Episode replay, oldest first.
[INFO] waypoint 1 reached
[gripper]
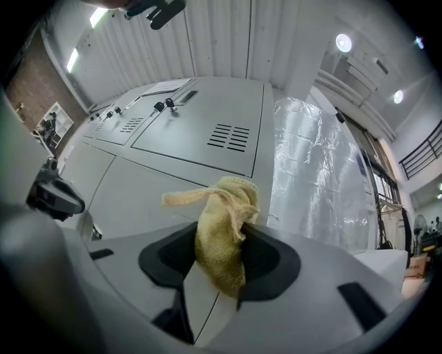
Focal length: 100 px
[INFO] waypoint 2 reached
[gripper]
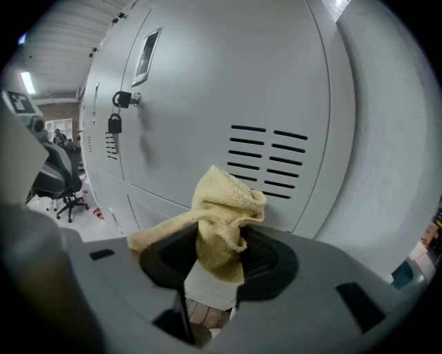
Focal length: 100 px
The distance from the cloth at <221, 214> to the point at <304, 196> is 7.9 centimetres.
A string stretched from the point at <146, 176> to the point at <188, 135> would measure 9.7 centimetres.
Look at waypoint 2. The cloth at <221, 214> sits 8.0 centimetres from the camera.
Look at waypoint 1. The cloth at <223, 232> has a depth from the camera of 8.1 centimetres.
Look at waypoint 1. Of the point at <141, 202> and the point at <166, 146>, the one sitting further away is the point at <166, 146>.
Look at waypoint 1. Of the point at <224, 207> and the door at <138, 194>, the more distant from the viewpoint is the door at <138, 194>.
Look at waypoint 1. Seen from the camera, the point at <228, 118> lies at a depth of 20.9 centimetres.
